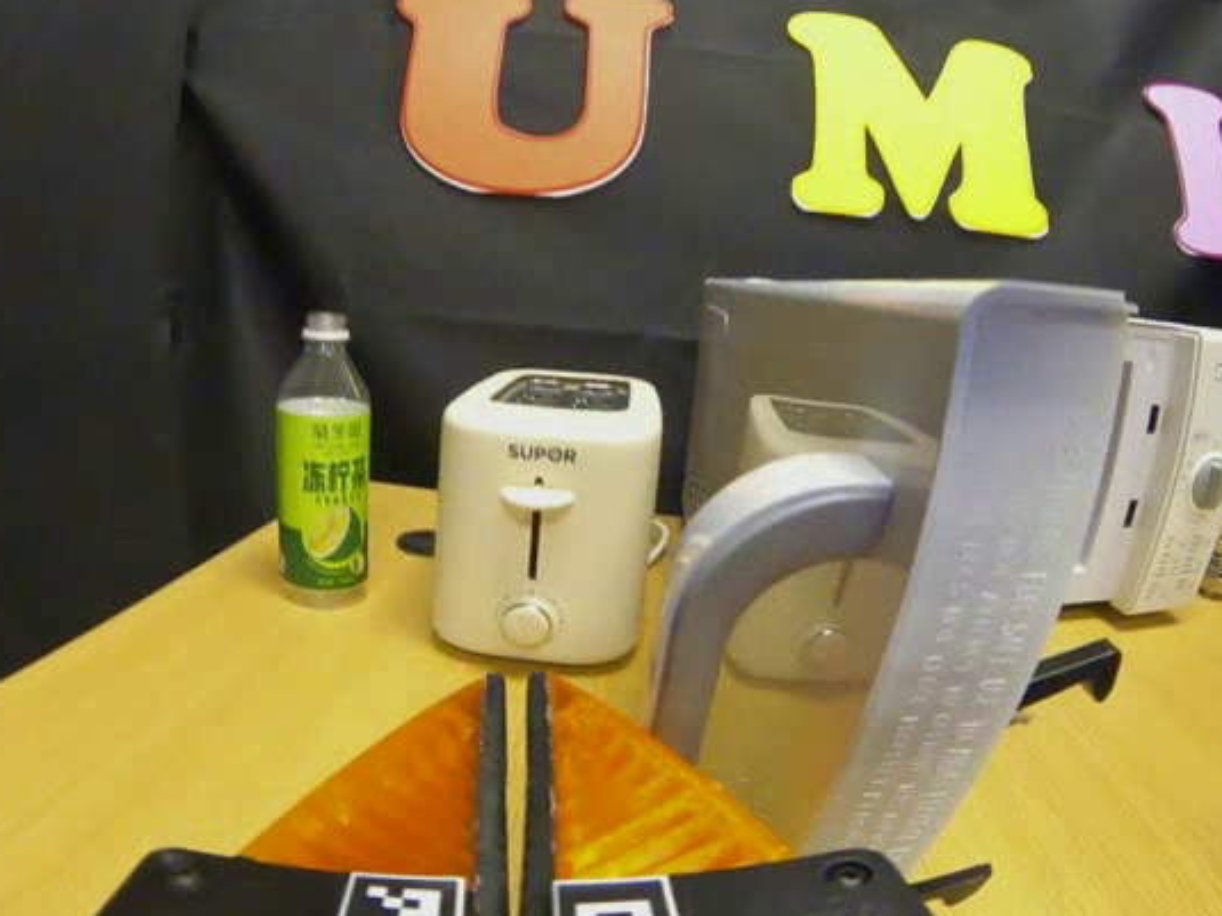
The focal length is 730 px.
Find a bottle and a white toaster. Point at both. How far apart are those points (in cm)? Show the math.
Bottle: pixel (325, 403), depth ≈ 39.9 cm
White toaster: pixel (547, 432), depth ≈ 35.6 cm
Gap across the image ≈ 12.6 cm
Depth gap = 39.9 − 35.6 = 4.3 cm
Total distance = √(gap across the image² + depth gap²) = √(12.6² + 4.3²) = 13.3 cm
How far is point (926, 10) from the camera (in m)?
0.698
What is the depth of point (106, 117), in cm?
59.7
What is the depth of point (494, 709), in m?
0.126
